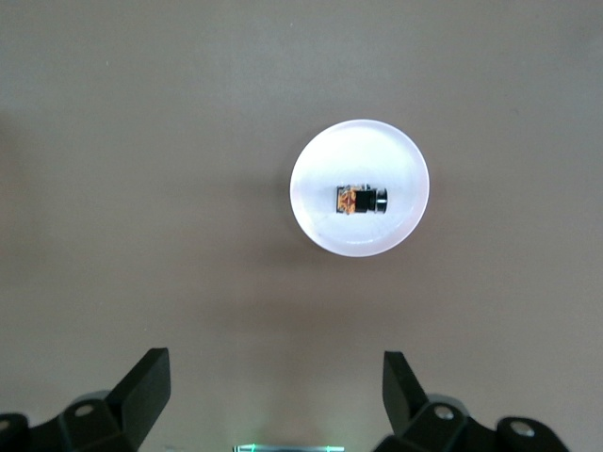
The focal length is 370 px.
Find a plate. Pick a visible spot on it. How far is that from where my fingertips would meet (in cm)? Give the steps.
Where the fingertips would meet: at (279, 360), depth ≈ 16.4 cm
Plate: at (356, 153), depth ≈ 48.3 cm
Forward = object depth − fingertip depth = 48.3 − 16.4 = 31.9 cm
Right of the fingertips ≈ 8.1 cm
Down from the fingertips ≈ -15.8 cm
Total distance = √(forward² + right² + down²) = √(31.9² + 8.1² + (-15.8)²) = 36.5 cm
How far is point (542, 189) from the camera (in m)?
0.494
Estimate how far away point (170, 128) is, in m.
0.481
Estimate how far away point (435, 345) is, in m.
0.561
